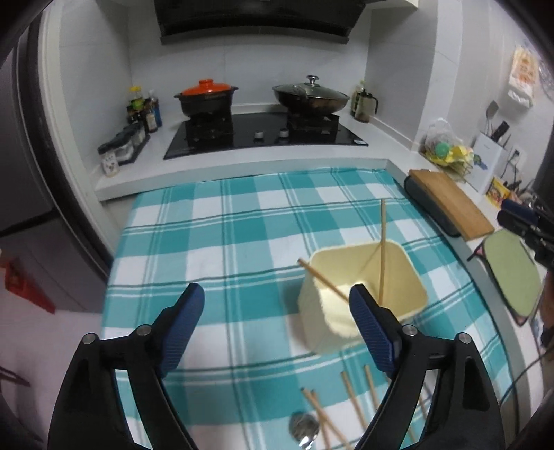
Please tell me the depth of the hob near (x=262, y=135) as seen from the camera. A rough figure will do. 69 cm
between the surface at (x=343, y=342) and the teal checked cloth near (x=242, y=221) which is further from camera The teal checked cloth near (x=242, y=221)
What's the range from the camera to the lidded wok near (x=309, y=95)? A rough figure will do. 65 cm
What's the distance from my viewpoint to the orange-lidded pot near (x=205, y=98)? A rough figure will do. 62 cm
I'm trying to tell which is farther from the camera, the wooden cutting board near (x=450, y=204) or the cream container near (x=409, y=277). The wooden cutting board
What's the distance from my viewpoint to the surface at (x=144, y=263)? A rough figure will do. 40 cm
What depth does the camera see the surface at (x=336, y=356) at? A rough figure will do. 29 cm
